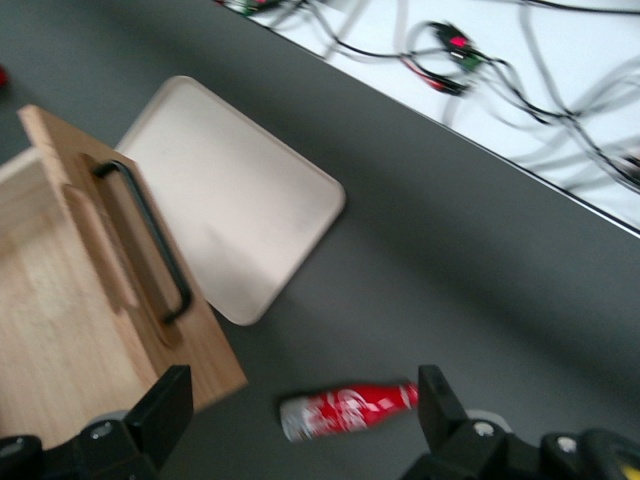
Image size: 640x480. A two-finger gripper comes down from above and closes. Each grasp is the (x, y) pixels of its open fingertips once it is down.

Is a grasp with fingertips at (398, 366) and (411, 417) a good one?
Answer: No

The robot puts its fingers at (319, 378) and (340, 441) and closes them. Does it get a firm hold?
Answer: Yes

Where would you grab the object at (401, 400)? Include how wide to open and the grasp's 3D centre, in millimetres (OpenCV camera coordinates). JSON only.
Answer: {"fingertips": [[339, 380], [351, 431]], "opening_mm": 70, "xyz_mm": [29, 231, 537]}

